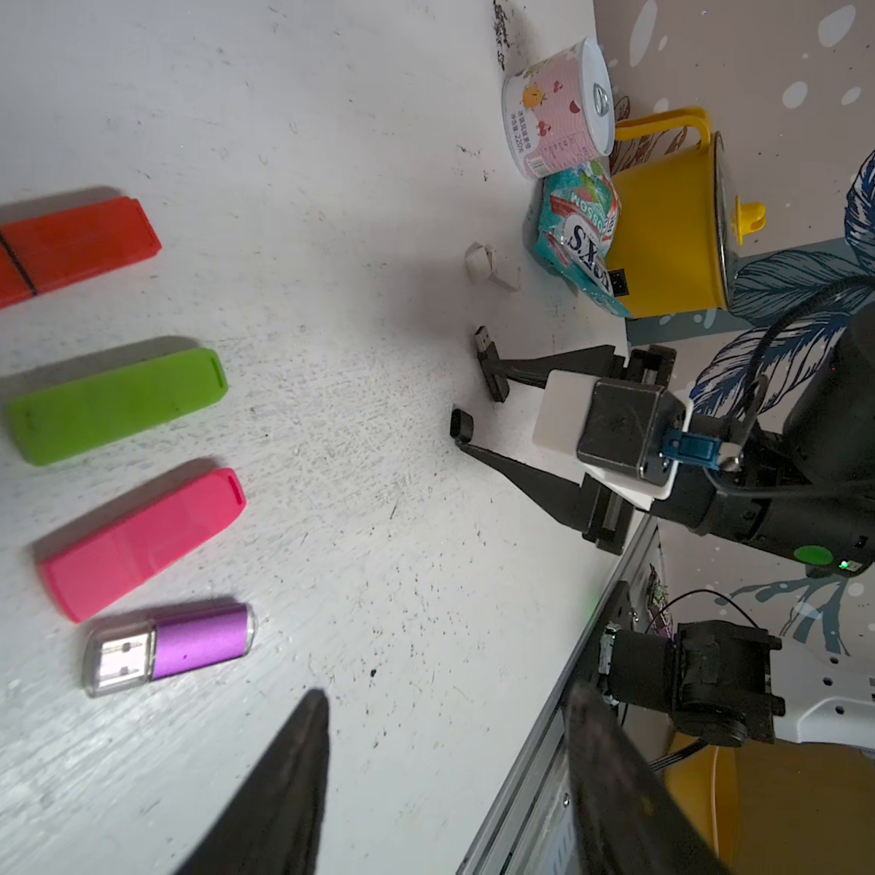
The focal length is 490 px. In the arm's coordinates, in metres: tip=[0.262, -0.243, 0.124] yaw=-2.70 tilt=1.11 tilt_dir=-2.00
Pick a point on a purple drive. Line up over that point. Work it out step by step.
Purple drive: at (200, 642)
Spot straight below the gripper: (171, 634)
Error right in the image: about 0.009 m
Error up in the image: about -0.004 m
Image right, in the arm's axes = (cos(yaw), sin(yaw)) = (cos(-2.70), sin(-2.70)) = (-0.904, -0.427)
Image up, in the arm's axes = (-sin(yaw), cos(yaw)) = (0.427, -0.904)
Move = error right * image right + error up * image up = 0.009 * (-0.904, -0.427) + (-0.004) * (0.427, -0.904) = (-0.010, 0.000) m
New position = tip + move = (0.262, -0.243) + (-0.010, 0.000) = (0.252, -0.243) m
Distance to move = sqrt((-0.010)^2 + 0.000^2) = 0.010 m
Lined up to begin with (within 0.02 m)? 0.010 < 0.02, so yes
